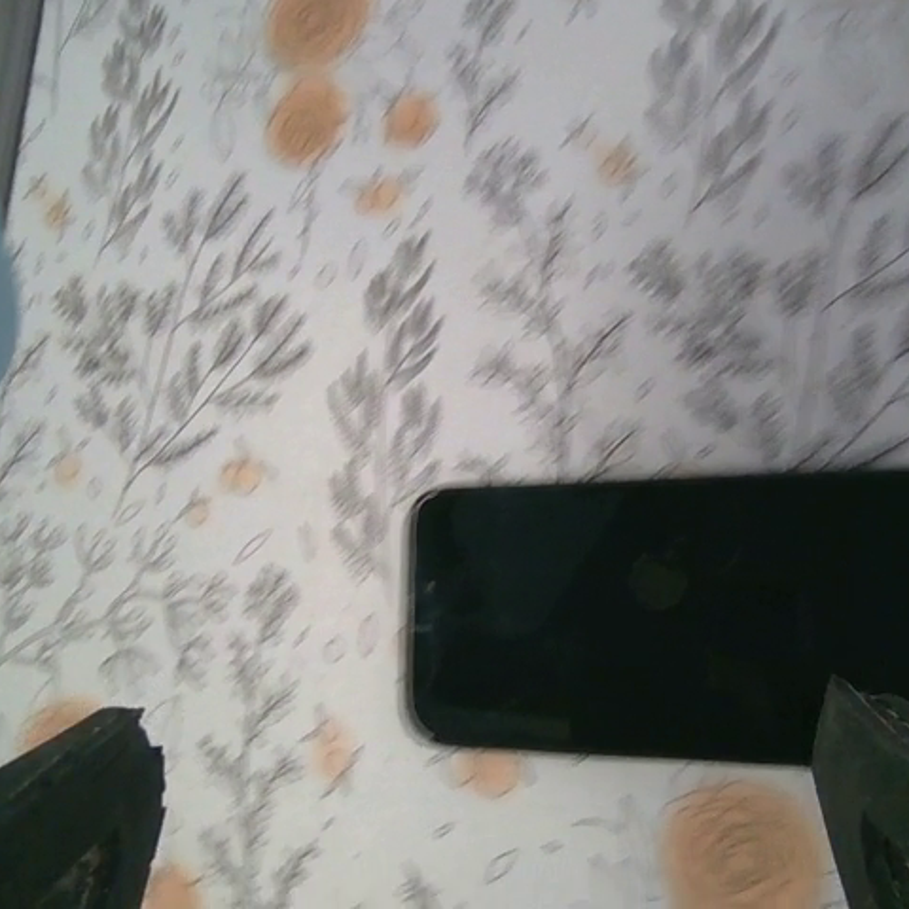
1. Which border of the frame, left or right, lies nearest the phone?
right
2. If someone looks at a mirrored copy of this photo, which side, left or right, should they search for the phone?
left
